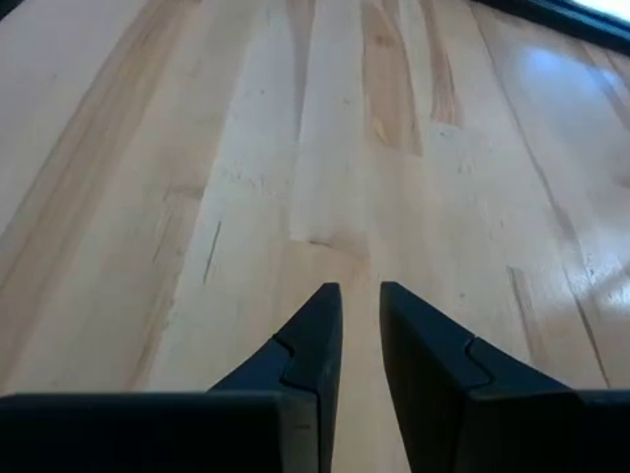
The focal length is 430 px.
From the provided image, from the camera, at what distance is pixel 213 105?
26.7 cm

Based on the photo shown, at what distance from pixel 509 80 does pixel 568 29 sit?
0.213 metres

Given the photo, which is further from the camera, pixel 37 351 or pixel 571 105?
pixel 571 105

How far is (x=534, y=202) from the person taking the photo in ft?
0.979

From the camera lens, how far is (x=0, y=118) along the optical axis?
21.7 centimetres

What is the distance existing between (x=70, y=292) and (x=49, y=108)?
4.44 inches

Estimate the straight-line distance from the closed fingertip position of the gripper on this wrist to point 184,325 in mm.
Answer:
99

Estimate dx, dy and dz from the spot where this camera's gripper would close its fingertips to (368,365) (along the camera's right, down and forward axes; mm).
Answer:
(9, 39, 82)

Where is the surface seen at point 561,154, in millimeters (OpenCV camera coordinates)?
(204, -68, 350)

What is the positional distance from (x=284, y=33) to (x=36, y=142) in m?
0.207

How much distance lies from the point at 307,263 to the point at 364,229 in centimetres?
4.3

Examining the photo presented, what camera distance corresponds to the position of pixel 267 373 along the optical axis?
64 mm

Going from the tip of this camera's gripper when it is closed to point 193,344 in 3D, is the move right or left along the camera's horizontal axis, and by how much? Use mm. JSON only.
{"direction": "left", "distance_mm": 63}

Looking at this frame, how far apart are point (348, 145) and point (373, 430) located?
0.173 metres

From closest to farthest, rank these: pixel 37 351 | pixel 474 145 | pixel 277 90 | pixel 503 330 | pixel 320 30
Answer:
pixel 37 351 < pixel 503 330 < pixel 277 90 < pixel 474 145 < pixel 320 30

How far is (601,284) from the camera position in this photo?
265 mm

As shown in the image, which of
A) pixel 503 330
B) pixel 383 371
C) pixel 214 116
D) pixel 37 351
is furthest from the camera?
pixel 214 116

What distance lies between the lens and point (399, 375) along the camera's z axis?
91mm

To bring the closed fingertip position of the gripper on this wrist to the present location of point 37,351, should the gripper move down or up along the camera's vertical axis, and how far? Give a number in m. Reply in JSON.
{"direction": "down", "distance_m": 0.023}

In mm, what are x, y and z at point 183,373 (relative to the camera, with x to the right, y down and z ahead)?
(-51, 53, 168)

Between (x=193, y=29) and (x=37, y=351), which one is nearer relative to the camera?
(x=37, y=351)

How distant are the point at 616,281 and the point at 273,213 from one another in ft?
0.737

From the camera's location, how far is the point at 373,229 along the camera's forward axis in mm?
241

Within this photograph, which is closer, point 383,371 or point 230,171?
point 383,371

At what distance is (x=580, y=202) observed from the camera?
31.4 centimetres

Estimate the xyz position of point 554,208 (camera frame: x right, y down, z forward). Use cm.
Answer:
(17.1, -2.0, 30.2)

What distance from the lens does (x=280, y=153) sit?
10.14 inches
